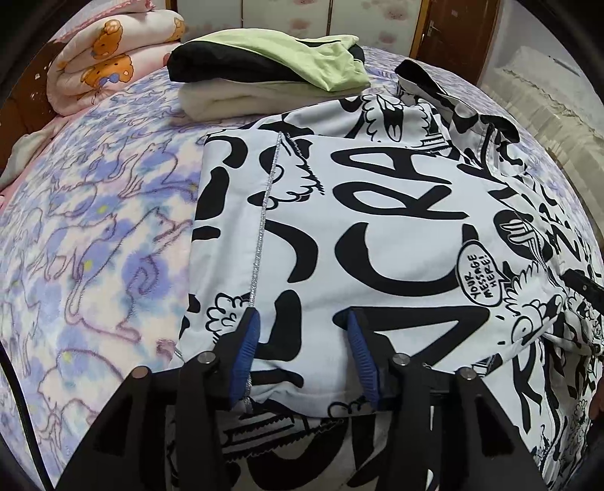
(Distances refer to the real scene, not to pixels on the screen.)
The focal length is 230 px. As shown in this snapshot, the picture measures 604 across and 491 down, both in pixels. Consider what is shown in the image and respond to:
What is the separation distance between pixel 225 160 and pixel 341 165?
95 millimetres

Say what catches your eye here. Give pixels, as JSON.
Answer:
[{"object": "purple floral blanket", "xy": [94, 246]}, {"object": "rolled pink bear quilt", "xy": [106, 72]}]

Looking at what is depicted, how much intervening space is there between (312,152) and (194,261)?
13.6cm

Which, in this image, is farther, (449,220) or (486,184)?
(486,184)

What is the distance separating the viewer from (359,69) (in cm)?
20.9

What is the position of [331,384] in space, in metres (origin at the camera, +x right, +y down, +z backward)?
(0.015, 0.061, -0.099)

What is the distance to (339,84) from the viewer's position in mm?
212

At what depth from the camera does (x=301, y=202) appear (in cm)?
15.8

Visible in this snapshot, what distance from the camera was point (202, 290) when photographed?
0.369ft

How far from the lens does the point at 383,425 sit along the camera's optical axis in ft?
0.31

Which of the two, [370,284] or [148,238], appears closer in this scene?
[370,284]

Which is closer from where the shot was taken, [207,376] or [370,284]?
[207,376]

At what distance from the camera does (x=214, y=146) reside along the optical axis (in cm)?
17.0

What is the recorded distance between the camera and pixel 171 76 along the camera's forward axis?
19.0 cm

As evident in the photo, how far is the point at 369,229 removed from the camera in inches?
5.78

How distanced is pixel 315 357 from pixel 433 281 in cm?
8.7

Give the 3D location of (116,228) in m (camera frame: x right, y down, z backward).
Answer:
(-0.161, -0.024, -0.156)

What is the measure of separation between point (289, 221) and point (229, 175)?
58 mm
